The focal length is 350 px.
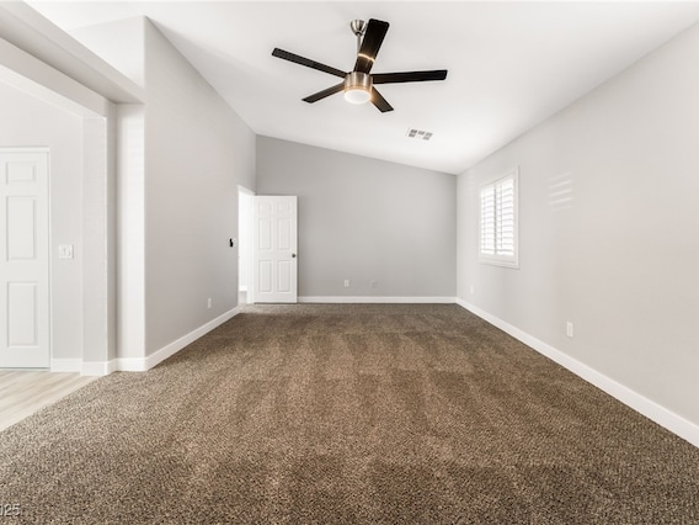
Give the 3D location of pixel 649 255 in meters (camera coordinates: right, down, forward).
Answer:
(2.01, -0.05, 2.38)

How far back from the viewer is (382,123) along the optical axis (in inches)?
190

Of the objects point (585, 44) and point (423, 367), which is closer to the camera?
point (585, 44)

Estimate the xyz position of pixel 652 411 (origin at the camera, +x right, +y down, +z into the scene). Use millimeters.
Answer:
(1977, 967, 2304)

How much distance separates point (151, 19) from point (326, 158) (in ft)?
12.9

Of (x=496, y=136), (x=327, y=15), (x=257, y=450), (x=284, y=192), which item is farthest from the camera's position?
(x=284, y=192)

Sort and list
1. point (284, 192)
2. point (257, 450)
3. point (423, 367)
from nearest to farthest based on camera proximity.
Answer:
point (257, 450) < point (423, 367) < point (284, 192)

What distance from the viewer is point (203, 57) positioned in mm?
3644

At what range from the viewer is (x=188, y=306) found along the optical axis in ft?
12.9

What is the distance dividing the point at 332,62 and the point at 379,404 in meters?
3.08

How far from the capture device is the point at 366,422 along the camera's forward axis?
2187mm

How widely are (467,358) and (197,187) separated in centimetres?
354

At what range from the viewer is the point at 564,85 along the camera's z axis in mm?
2948

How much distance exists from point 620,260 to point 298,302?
512 centimetres

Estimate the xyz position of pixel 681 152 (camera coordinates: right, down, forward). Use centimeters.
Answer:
(201, -67, 214)

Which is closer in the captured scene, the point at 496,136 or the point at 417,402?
the point at 417,402

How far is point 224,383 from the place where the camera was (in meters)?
2.78

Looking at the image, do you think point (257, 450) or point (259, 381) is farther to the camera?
point (259, 381)

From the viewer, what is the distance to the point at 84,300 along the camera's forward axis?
9.70 feet

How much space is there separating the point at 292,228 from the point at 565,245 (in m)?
4.56

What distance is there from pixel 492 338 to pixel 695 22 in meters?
3.20

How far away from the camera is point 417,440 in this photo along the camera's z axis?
1986 millimetres

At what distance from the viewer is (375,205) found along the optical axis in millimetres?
6805
